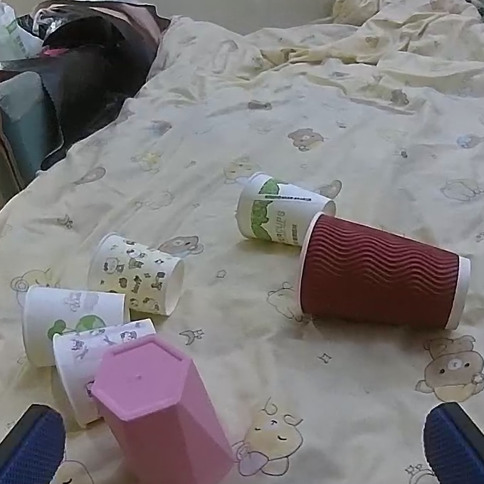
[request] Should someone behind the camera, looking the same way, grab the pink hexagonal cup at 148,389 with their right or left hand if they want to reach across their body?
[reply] Right.
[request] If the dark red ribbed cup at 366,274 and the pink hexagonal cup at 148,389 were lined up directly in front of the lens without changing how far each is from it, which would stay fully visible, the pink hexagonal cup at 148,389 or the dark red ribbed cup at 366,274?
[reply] The pink hexagonal cup.
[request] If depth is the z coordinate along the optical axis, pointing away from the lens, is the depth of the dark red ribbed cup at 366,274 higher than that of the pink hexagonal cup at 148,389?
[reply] Yes.
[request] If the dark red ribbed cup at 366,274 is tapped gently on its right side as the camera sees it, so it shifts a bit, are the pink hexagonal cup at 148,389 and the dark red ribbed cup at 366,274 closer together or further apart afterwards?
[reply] Closer together.
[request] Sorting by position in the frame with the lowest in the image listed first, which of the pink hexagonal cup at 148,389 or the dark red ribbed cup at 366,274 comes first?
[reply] The pink hexagonal cup.
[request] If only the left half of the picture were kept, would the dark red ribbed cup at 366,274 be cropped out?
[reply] Yes.
